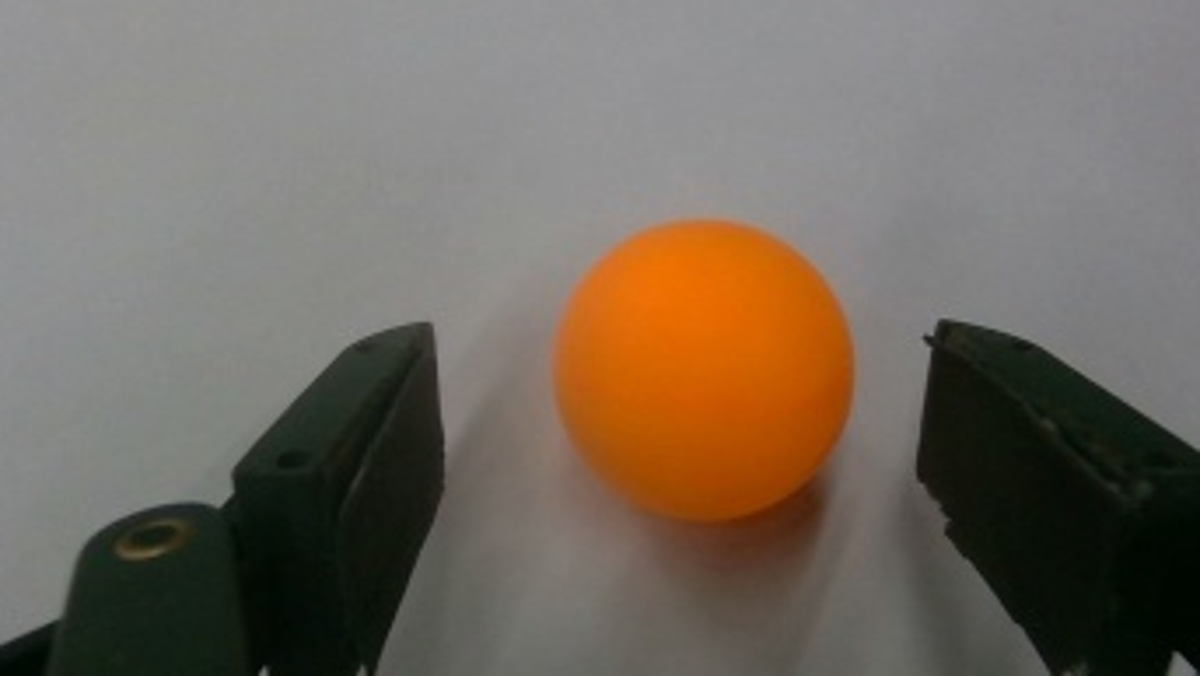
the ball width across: 3.7 centimeters
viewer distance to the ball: 8.7 centimeters
